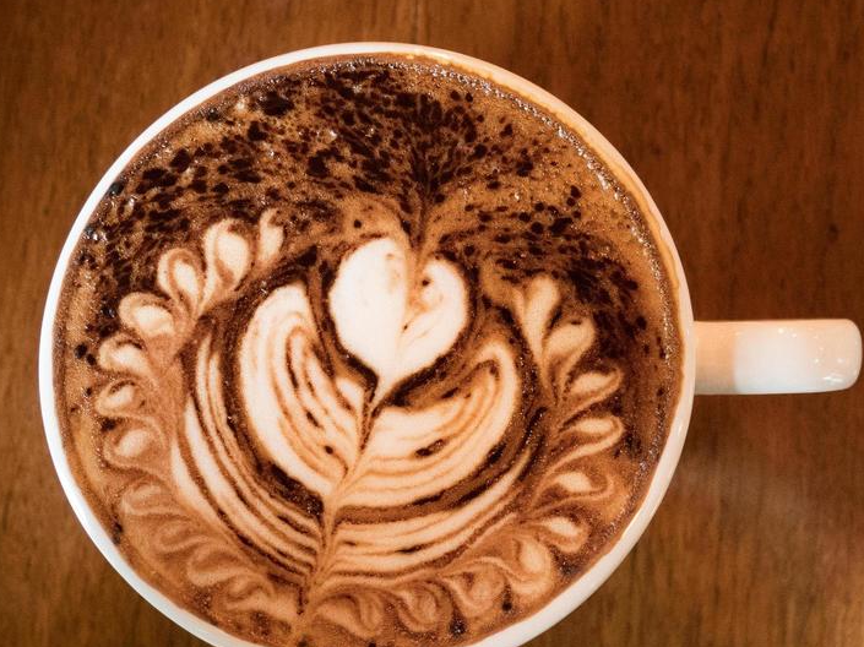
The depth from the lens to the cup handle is 211 mm.
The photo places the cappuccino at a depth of 213 mm.
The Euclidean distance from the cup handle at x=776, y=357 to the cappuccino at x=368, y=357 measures 62 mm.
